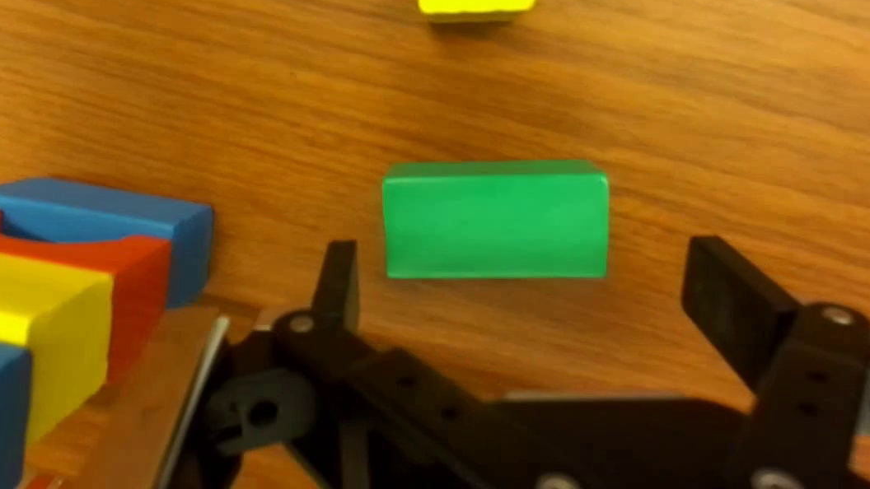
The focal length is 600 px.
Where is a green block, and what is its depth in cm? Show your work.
Location: (489, 220)
Opposite edges: (385, 220), (608, 218)
Span in pixels = sqrt((608 - 385)^2 + (220 - 218)^2) = 223 px
Actual span: about 6.0 cm
Depth = focal length * actual span / span in pixels = 600 * 6.0 / 223 = 16.1 cm
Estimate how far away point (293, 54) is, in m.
0.191
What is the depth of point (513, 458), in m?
0.072
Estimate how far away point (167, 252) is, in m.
0.174
